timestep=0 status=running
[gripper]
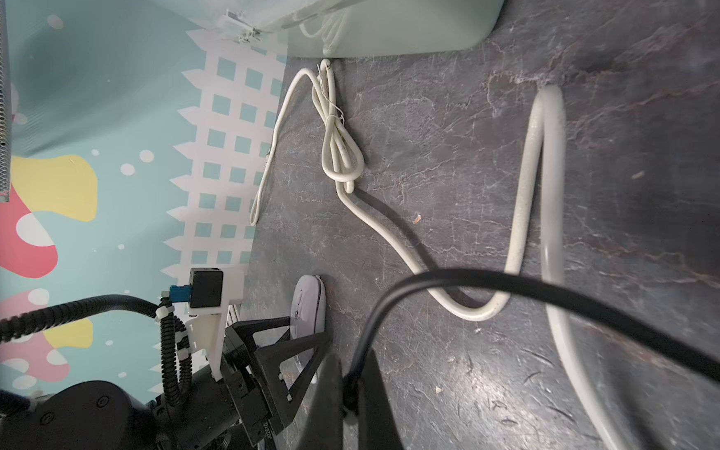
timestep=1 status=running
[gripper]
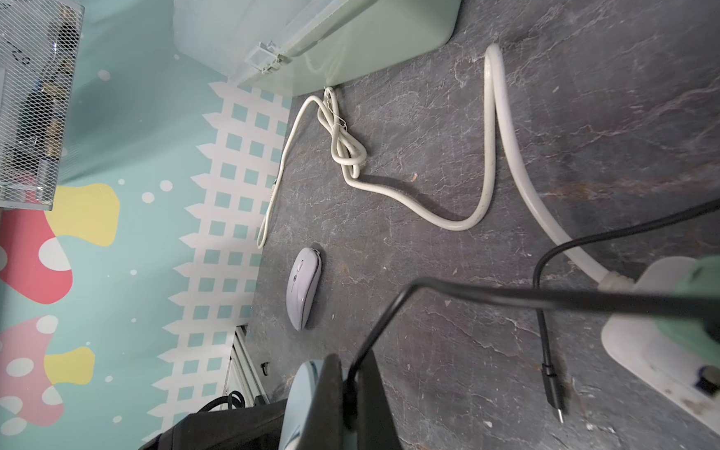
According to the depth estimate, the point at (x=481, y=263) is 21.1 centimetres from the camera.
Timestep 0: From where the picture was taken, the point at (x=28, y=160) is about 39.2 centimetres away.
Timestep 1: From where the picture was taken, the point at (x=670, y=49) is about 15.0 centimetres away.
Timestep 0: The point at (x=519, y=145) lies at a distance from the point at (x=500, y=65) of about 5.1 centimetres.
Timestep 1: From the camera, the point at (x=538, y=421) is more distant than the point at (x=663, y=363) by 5.4 centimetres.
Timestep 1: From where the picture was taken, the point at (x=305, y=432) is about 6.3 centimetres away.
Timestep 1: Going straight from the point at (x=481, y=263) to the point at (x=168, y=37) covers 63.3 centimetres.
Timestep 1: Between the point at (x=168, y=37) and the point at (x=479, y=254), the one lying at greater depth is the point at (x=168, y=37).
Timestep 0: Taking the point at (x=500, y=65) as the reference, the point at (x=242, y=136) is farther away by 37.1 centimetres.
